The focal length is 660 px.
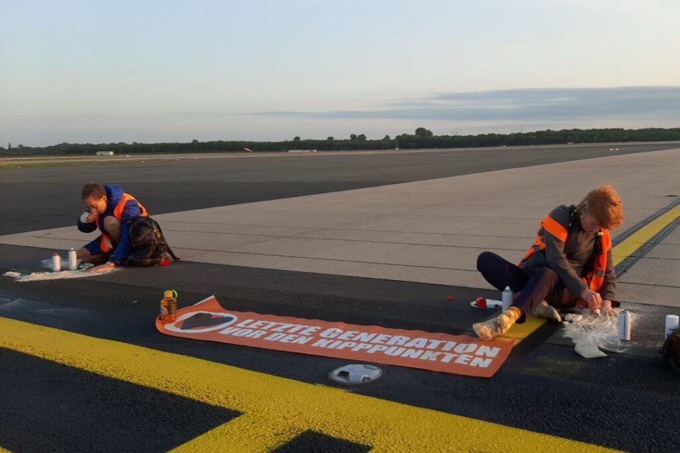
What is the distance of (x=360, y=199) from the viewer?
15.0m

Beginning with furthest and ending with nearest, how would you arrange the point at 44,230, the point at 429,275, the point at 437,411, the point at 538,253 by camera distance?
the point at 44,230, the point at 429,275, the point at 538,253, the point at 437,411

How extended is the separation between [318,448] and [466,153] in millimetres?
54566

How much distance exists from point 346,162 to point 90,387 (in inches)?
1486

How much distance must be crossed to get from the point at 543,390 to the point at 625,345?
1.08 m

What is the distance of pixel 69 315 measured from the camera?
18.5 ft

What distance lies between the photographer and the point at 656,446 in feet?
10.3

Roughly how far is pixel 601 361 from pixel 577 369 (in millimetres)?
237

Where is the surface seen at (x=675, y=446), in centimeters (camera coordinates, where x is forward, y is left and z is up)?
(313, -160, -105)

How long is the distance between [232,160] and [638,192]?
37.4 m

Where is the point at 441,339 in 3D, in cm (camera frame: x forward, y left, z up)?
(475, -73, -82)

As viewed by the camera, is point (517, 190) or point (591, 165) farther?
point (591, 165)

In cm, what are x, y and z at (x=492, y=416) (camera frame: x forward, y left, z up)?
(350, -81, -101)

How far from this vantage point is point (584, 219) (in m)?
5.09

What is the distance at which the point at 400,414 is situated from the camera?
3539mm

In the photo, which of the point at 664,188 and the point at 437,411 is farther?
the point at 664,188

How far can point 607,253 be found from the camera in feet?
17.7

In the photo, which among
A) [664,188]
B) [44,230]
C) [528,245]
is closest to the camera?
[528,245]

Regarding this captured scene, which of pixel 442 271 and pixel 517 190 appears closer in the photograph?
pixel 442 271

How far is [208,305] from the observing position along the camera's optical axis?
579cm

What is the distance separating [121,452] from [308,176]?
74.9 ft

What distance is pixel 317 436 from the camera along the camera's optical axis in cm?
329

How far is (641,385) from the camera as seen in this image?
3.87m
